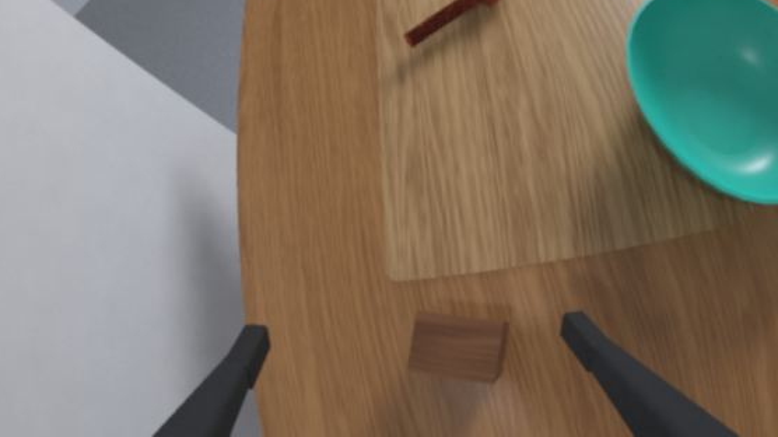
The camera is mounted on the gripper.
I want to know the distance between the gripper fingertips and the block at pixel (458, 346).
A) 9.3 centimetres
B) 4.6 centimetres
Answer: A)
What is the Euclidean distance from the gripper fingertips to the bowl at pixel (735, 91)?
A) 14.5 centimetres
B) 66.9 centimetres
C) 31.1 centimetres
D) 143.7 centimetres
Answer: C)
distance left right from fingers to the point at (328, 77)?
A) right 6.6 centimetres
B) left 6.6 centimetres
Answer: B)
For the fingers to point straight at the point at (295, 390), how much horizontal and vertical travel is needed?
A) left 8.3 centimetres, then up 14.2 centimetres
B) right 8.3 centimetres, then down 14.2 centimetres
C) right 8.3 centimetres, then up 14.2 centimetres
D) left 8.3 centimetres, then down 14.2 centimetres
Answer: D)
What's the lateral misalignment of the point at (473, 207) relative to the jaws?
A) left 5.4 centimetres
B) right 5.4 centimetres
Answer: B)
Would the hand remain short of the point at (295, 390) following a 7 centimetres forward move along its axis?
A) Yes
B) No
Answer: A)
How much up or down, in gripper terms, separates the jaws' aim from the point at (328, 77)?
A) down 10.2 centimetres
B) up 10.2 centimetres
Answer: B)
